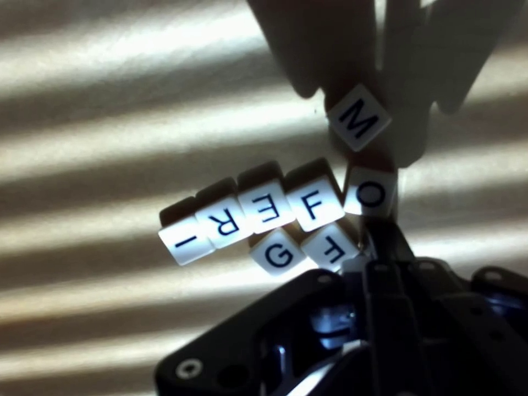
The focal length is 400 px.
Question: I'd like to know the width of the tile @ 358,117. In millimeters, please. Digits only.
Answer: 18

